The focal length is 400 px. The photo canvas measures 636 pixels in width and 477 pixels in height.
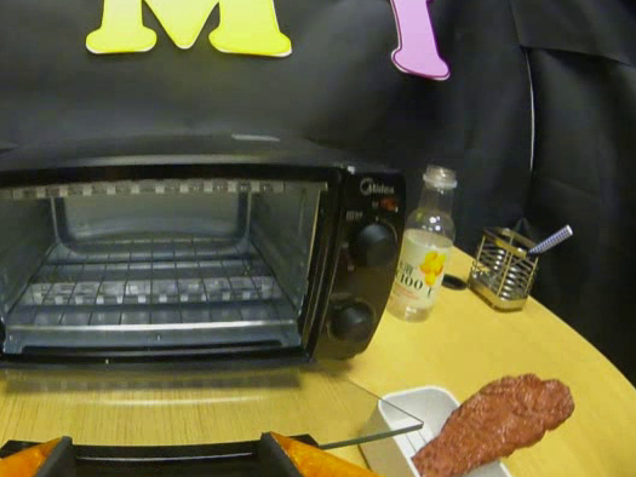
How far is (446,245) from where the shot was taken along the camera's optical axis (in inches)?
15.68

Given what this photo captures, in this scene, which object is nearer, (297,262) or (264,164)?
(264,164)

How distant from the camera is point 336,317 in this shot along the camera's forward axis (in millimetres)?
288

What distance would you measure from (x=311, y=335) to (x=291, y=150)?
16.0 cm

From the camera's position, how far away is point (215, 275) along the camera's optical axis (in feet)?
1.213

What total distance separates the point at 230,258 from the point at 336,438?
24.4cm

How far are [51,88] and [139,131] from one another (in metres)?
0.155

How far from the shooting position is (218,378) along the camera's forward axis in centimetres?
28.4

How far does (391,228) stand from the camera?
0.273 meters

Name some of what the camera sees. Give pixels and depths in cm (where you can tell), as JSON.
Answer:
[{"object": "door handle", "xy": [156, 469], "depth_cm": 11.4}, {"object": "oven", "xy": [173, 258], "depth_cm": 39.5}, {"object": "meat", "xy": [496, 414]}, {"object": "glass door", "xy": [149, 414]}]

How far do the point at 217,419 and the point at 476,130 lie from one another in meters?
0.801

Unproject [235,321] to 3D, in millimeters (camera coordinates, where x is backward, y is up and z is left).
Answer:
(-297, -75, 64)

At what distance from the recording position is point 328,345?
11.78 inches

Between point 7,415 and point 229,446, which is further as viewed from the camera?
point 7,415

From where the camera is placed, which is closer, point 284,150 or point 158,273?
point 284,150

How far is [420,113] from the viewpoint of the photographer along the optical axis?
702mm

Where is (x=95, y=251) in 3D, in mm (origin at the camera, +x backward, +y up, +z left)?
(-377, -12, 244)

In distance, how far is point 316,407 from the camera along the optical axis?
0.274m
